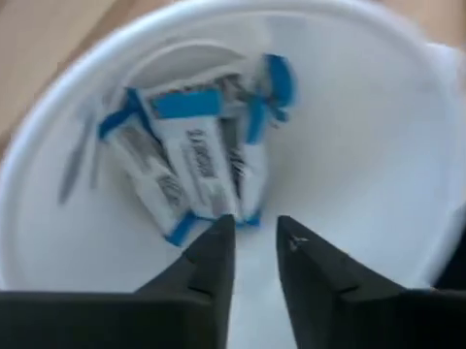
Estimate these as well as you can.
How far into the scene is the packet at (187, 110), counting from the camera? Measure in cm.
Roughly 15.5 cm
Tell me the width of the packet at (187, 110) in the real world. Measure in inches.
Roughly 1.2 in
